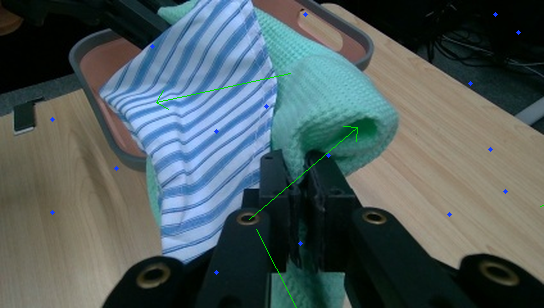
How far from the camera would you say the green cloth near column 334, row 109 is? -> 9.1 cm.
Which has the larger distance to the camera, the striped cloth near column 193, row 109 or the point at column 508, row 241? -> The point at column 508, row 241.
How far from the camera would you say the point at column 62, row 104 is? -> 35.5 cm.
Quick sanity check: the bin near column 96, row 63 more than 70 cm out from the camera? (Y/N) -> N.
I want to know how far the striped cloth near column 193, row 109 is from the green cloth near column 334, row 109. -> 9.3 cm.
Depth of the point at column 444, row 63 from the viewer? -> 154.2 cm.
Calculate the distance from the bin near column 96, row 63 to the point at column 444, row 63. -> 174.3 cm.
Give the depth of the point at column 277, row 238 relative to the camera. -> 7.7 cm.
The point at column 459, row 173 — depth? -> 30.5 cm.
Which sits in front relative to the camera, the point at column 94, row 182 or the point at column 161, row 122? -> The point at column 161, row 122.
